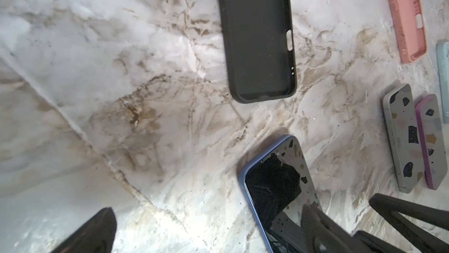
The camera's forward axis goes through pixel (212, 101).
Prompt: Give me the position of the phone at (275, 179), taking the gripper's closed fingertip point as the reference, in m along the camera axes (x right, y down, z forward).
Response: (0.061, 0.006, 0.076)

